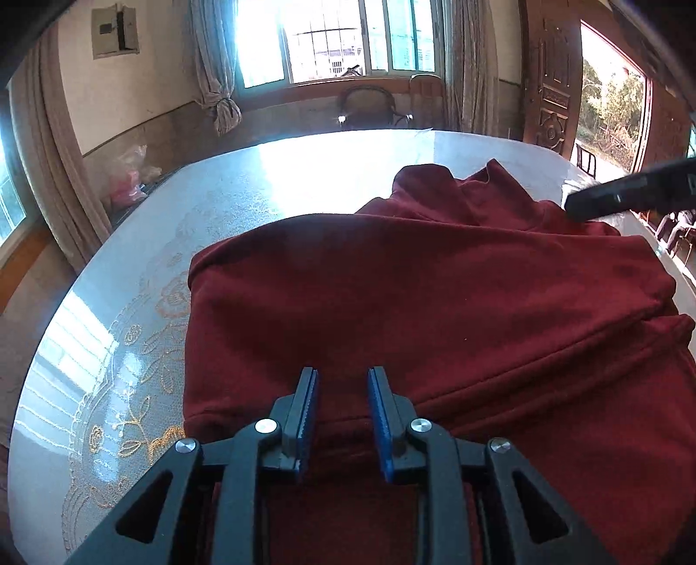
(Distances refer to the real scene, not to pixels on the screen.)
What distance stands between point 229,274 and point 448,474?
0.17m

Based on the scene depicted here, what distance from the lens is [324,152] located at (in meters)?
0.46

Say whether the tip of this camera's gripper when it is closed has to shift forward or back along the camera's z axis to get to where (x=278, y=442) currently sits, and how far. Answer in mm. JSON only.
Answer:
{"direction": "back", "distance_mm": 51}

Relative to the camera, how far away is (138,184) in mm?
1346

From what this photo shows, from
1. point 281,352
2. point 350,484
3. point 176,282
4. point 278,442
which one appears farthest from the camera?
point 176,282

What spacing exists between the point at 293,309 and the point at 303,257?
1.53 inches

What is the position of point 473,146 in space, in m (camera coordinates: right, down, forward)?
(0.285, -0.340, 0.453)

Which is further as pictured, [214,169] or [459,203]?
[214,169]

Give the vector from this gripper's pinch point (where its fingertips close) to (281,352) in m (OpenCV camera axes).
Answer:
(-0.034, -0.007, 0.023)

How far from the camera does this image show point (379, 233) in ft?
0.61

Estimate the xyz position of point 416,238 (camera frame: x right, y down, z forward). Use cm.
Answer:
(5.6, -4.8, 18.8)

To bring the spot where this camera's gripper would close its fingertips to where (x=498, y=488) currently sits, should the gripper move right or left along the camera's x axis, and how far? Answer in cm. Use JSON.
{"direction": "right", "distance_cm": 4.5}

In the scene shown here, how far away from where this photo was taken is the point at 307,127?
84.41 inches

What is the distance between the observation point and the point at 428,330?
0.17 m

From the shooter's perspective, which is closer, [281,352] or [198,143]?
[281,352]

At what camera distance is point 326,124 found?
2131 millimetres

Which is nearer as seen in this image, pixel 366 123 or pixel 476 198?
pixel 476 198

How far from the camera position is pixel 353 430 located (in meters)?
0.13

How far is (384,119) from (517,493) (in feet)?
8.61

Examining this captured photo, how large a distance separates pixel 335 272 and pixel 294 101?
2.63 meters

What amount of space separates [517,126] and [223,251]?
126.95 inches

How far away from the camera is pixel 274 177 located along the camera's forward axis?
398 millimetres

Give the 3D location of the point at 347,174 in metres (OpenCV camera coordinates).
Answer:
(0.011, -0.196, 0.371)

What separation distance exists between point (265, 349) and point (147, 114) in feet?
9.37

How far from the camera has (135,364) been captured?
17.3 cm

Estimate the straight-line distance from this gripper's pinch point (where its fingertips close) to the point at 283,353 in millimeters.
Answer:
41

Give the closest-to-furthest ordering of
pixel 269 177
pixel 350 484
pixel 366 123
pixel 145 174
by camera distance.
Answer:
pixel 350 484 < pixel 269 177 < pixel 145 174 < pixel 366 123
